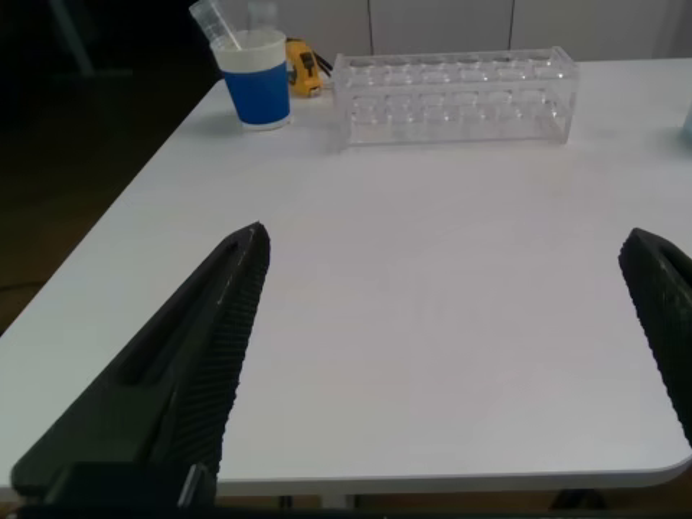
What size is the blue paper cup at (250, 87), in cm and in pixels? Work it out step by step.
Physical size: about 9.8 cm
Endpoints: (247, 33), (254, 129)
Apparent size = sqrt((254 - 247)^2 + (129 - 33)^2) = 96 px
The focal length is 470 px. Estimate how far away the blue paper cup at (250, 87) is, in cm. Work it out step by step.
Distance = focal length * physical size / apparent size = 470 * 9.8 / 96 = 48.0 cm
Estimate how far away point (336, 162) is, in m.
0.465
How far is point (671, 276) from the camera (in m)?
0.098
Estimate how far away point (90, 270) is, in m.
0.352
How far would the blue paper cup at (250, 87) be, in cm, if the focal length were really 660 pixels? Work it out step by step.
Distance = focal length * physical size / apparent size = 660 * 9.8 / 96 = 67.4 cm
